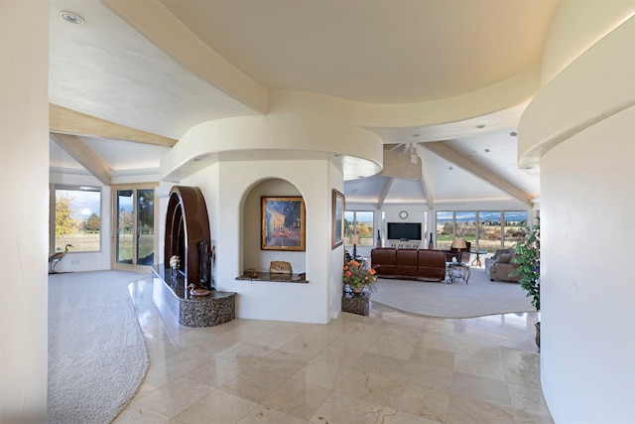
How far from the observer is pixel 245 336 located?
157 inches

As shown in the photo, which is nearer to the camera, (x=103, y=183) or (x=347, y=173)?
(x=347, y=173)

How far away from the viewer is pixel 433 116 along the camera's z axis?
3871mm

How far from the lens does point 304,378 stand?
299 centimetres

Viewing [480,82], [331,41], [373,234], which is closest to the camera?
[331,41]

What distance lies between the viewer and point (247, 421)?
7.76ft

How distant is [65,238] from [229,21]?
8.84 m

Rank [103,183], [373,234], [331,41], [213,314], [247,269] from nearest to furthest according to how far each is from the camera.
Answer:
[331,41] → [213,314] → [247,269] → [103,183] → [373,234]

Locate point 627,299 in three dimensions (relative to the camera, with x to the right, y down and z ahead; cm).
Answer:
(146, 41, 143)

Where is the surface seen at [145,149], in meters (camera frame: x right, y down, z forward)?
(-4.28, -1.55, 7.55)

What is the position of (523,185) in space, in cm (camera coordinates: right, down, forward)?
(704, -92, 1038)

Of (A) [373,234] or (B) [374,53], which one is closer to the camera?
(B) [374,53]

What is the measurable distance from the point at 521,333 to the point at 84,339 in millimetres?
6051

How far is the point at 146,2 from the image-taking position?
2076 mm

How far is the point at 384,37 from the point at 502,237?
1252 centimetres

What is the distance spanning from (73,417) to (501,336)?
4.93m

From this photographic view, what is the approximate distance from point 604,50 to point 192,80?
9.61 ft

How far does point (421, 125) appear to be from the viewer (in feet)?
12.9

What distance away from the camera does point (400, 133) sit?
4.32 metres

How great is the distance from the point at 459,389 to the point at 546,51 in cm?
315

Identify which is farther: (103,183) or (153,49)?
(103,183)

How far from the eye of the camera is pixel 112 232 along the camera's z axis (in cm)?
882

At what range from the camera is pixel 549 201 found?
2.51 metres
